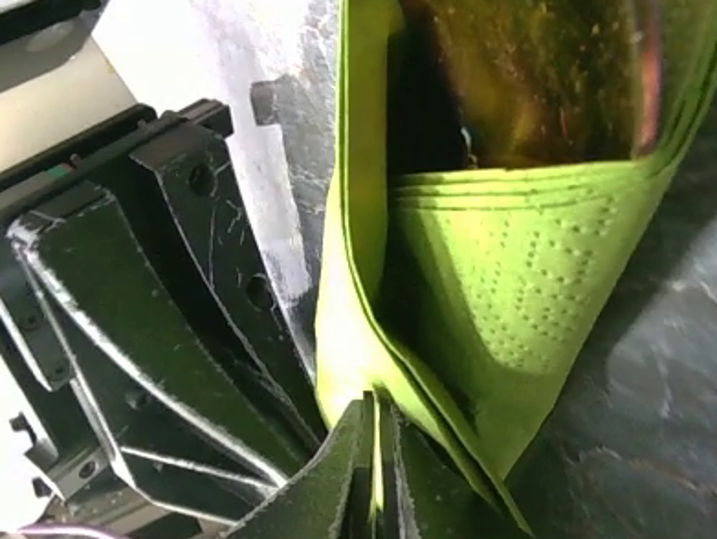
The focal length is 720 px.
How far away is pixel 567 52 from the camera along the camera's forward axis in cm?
7.3

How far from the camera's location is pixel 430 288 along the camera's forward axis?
103 mm

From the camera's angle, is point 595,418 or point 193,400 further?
point 193,400

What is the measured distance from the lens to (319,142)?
0.507 ft

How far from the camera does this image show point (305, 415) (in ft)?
0.60

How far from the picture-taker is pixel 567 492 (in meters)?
0.11

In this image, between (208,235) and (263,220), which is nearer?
(208,235)

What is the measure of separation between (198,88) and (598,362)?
0.600ft

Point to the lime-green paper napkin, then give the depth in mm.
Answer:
[512,307], 88 mm

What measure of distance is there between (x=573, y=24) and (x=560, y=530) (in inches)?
3.31

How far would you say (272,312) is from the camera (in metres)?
0.19

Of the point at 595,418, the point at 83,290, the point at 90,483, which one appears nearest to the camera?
the point at 595,418

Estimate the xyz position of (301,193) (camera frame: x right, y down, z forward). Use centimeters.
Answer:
(-1.4, -1.9, 18.1)

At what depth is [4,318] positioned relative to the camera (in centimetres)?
16.7

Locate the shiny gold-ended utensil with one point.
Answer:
(530, 24)

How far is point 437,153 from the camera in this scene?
0.10 metres

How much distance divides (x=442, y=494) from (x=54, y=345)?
0.12 m

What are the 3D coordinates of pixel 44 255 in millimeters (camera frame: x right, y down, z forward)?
(-65, -3, 151)

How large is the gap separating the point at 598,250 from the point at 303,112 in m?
0.10
